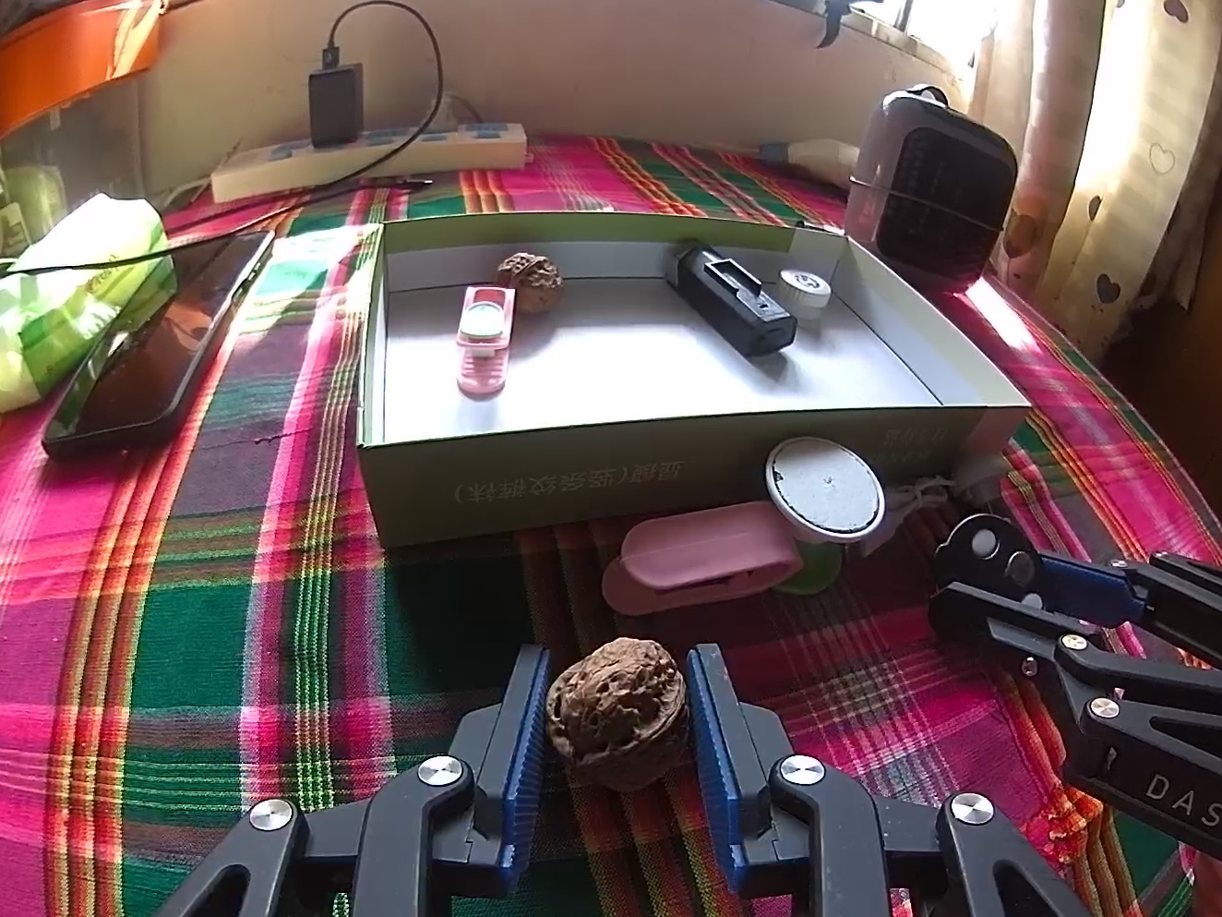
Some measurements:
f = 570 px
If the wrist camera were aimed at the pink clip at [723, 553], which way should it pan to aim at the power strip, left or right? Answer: left
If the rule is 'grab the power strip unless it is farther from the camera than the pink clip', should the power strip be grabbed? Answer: no
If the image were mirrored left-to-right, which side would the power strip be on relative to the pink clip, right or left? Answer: right
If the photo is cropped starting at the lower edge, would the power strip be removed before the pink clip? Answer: no
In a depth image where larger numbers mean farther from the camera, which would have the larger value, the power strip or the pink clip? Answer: the power strip
